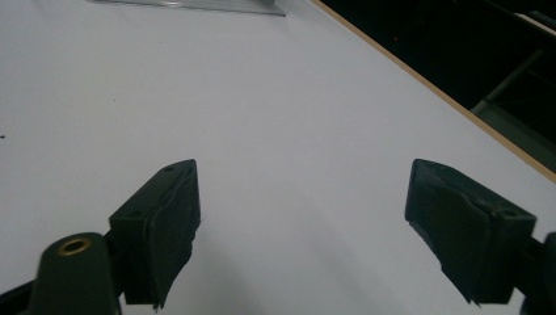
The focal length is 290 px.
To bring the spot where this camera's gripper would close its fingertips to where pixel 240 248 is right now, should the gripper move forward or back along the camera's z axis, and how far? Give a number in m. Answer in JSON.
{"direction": "forward", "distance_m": 0.035}

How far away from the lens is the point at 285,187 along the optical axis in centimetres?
18.7

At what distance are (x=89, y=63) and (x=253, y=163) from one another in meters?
0.140

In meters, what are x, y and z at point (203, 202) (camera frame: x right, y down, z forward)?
(-0.041, 0.025, 0.159)

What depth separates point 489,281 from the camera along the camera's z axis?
67 mm

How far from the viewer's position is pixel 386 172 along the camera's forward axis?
23.4 centimetres

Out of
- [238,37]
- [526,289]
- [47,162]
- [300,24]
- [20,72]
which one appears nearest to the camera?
[526,289]

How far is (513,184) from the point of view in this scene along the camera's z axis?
0.293 meters

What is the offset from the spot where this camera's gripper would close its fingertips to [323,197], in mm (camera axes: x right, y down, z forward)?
(22, 20, 79)

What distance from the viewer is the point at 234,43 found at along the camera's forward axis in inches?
11.73

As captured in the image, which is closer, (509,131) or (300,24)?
(300,24)

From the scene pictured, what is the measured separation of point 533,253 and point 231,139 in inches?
6.57

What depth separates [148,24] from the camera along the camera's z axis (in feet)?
0.881

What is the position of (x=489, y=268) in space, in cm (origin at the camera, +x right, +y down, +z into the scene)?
(5.0, 2.6, 6.6)

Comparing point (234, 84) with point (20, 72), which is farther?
point (234, 84)

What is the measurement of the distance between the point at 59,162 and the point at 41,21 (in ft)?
0.476

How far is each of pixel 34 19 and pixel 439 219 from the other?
29.7 centimetres

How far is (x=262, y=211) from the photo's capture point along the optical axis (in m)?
0.168

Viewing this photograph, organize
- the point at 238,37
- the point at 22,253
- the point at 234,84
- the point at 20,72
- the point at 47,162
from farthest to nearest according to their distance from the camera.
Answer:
the point at 238,37, the point at 234,84, the point at 20,72, the point at 47,162, the point at 22,253

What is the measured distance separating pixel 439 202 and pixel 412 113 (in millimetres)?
280

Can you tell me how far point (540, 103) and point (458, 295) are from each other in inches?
66.96

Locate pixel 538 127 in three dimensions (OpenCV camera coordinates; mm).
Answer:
(1306, -147, 1418)

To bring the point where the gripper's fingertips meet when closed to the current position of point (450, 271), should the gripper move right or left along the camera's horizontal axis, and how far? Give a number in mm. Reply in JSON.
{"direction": "right", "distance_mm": 39}

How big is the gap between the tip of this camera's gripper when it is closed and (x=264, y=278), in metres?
0.062

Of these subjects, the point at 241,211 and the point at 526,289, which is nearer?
the point at 526,289

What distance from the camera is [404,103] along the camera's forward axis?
340 mm

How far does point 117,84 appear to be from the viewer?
20.0 cm
